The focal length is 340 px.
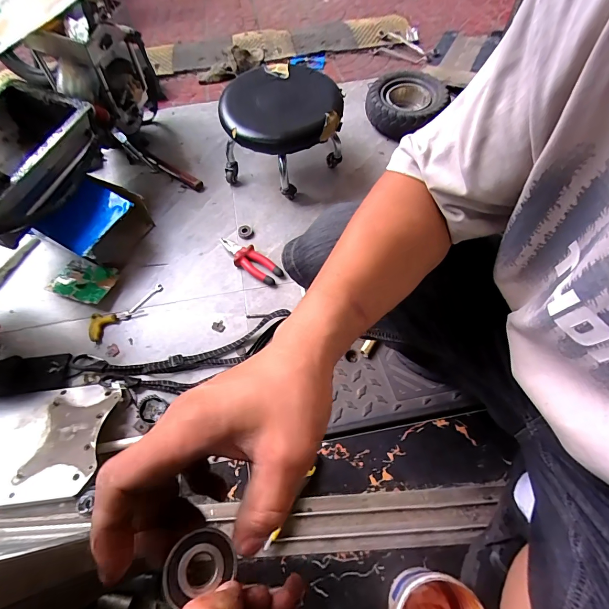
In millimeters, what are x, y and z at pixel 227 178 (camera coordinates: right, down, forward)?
(-225, -369, 1001)

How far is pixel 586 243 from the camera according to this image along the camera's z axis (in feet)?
0.802

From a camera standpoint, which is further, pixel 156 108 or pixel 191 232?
pixel 156 108

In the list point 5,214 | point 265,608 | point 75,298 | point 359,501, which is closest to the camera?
point 265,608

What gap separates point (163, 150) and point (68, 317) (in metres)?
0.587

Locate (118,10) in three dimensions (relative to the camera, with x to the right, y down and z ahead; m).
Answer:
(-0.485, -0.769, 0.891)

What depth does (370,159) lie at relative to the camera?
106.4cm

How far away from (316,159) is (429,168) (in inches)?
31.67

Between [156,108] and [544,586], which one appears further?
[156,108]

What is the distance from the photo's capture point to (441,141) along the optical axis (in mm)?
292

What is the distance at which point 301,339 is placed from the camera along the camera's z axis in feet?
0.744

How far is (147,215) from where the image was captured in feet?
3.033

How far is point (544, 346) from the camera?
0.305m

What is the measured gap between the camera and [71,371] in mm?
764

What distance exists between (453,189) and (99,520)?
325 mm

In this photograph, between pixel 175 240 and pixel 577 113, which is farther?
pixel 175 240

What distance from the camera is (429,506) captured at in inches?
22.02

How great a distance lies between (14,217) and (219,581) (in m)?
0.854

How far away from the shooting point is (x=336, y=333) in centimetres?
23.5

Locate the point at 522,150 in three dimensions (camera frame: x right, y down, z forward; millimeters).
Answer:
(151, -107, 235)

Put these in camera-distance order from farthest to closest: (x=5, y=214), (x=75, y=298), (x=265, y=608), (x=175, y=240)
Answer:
1. (x=175, y=240)
2. (x=75, y=298)
3. (x=5, y=214)
4. (x=265, y=608)

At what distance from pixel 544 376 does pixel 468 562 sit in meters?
0.378

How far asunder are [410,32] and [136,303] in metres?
1.557
